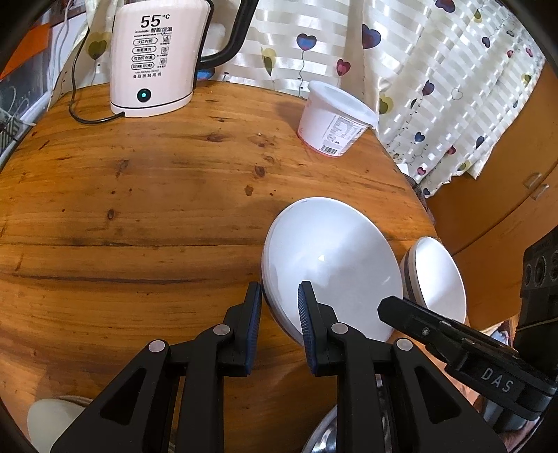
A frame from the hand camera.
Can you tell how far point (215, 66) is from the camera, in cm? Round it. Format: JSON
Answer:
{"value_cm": 25}
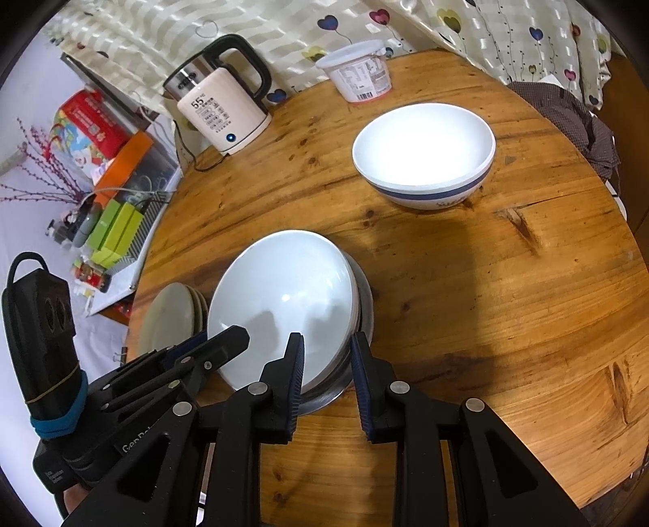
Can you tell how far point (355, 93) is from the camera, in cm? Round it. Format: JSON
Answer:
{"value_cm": 31}
